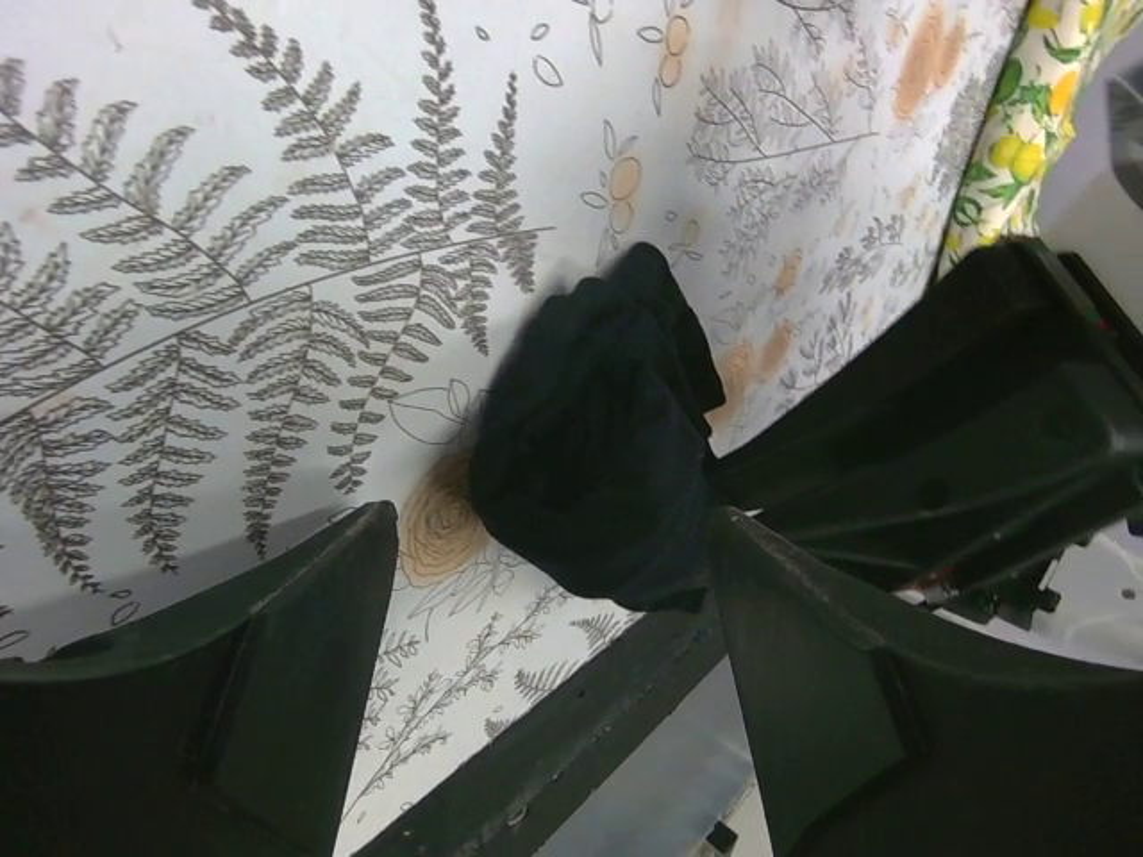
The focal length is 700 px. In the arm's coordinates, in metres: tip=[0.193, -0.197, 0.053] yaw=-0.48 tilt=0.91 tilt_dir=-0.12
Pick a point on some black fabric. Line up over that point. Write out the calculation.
Black fabric: pixel (590, 456)
Where the gripper would land: (433, 453)
Error right in the picture: about 0.024 m
Error up in the picture: about 0.000 m
Picture right, in the arm's axes = (cos(yaw), sin(yaw)) = (cos(-0.48), sin(-0.48)) = (0.887, -0.462)
Picture up, in the arm's axes = (-sin(yaw), cos(yaw)) = (0.462, 0.887)
Move = error right * picture right + error up * picture up = 0.024 * (0.887, -0.462) + 0.000 * (0.462, 0.887) = (0.021, -0.011) m
Target = tip + move = (0.193, -0.197) + (0.021, -0.011) = (0.214, -0.208) m
Length of the move = sqrt(0.021^2 + (-0.011)^2) = 0.024 m
Lined up to begin with (within 0.02 m)? 0.024 >= 0.02, so no
